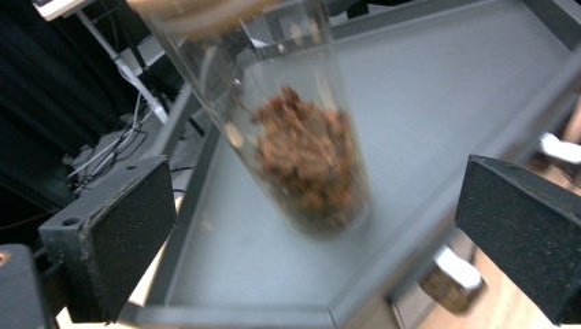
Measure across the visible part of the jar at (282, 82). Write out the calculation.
Real size ≈ 6.4 cm
Endpoints: (220, 128), (330, 49)
Apparent size = √((330 - 220)² + (128 - 49)²) = 135 px
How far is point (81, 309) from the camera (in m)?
0.06
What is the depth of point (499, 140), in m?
0.17
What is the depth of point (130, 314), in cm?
19.1
